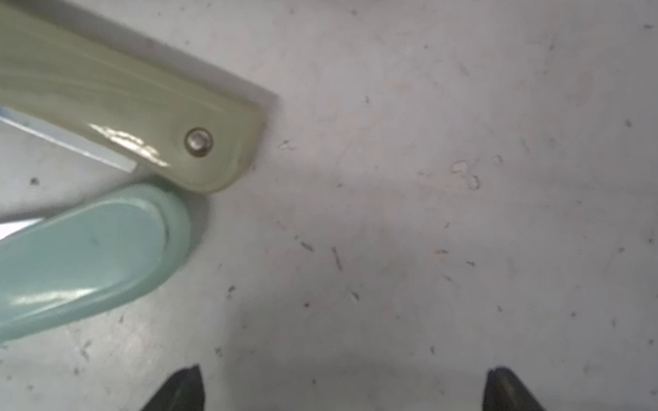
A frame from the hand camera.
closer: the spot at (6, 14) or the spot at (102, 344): the spot at (6, 14)
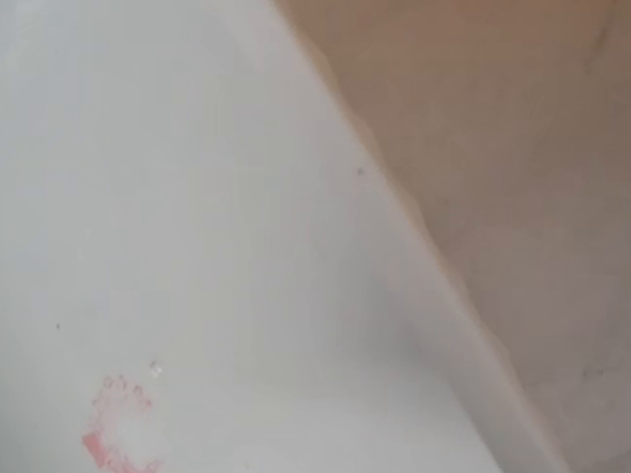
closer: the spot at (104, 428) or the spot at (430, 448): the spot at (430, 448)
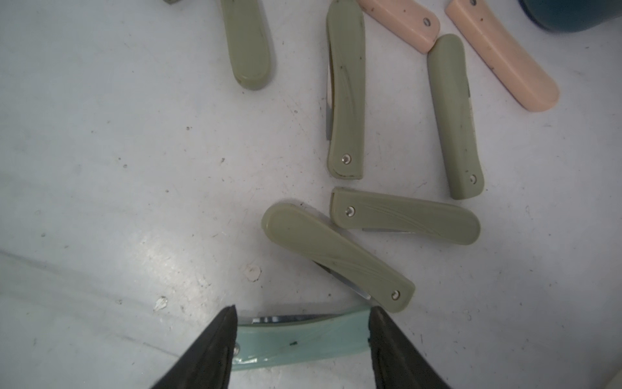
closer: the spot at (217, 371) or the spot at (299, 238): the spot at (217, 371)
